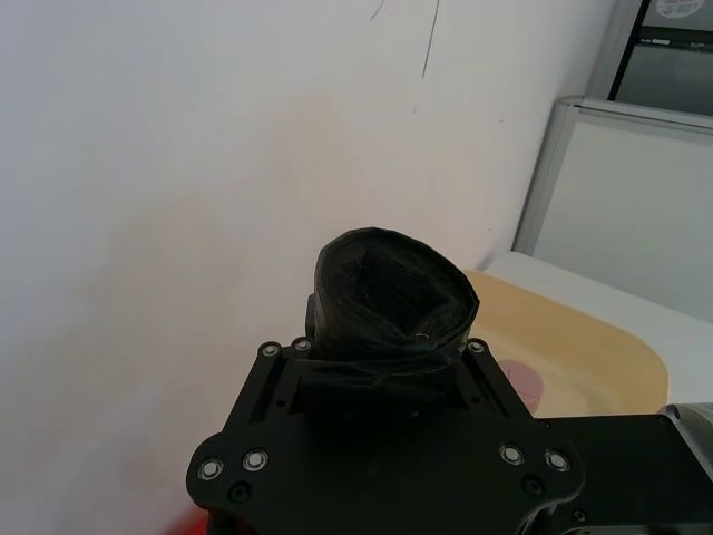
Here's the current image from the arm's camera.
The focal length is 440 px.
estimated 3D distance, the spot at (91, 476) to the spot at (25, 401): 3 inches
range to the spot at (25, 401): 7 inches
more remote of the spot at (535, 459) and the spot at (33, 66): The spot at (33, 66)
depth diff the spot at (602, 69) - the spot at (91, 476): 29 inches
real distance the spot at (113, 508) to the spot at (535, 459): 9 inches
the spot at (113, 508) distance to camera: 10 inches
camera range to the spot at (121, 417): 9 inches
